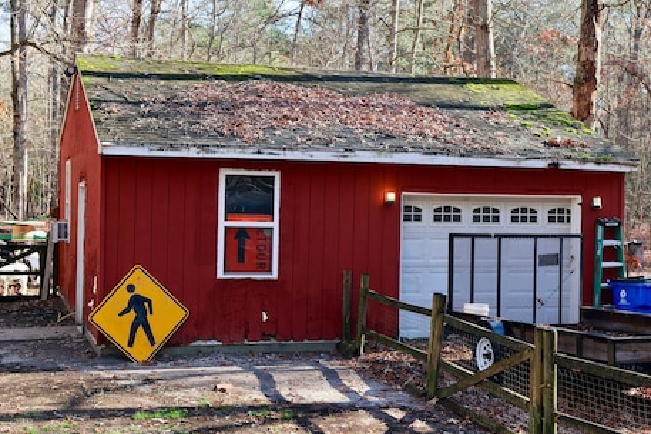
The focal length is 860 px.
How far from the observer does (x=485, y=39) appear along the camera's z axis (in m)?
20.3

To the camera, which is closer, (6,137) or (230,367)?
(230,367)

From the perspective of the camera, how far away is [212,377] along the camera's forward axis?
32.5 feet

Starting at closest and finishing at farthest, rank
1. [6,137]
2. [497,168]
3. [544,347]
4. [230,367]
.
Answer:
[544,347] < [230,367] < [497,168] < [6,137]

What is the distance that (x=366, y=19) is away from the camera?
27893 millimetres

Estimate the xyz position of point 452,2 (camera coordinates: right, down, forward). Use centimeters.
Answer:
(534, -905, 3583)

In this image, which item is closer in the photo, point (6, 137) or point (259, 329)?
point (259, 329)

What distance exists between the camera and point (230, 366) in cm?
1062

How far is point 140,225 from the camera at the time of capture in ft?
36.5

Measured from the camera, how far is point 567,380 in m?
9.70

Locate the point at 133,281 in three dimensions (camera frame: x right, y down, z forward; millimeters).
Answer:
(-2356, 784, 10568)

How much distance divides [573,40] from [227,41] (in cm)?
1685

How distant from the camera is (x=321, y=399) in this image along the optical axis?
8980 millimetres

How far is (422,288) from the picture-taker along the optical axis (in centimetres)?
1259

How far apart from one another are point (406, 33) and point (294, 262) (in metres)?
27.5

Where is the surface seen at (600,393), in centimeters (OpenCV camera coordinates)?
(304, 195, 951)

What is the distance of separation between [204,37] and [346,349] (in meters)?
31.6

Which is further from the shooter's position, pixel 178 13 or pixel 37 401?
pixel 178 13

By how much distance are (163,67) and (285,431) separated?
8.13 meters

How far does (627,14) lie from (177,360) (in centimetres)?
3147

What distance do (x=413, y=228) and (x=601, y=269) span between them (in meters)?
2.92

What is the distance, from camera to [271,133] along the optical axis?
452 inches

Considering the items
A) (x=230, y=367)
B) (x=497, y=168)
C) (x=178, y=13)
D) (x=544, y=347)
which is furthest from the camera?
(x=178, y=13)
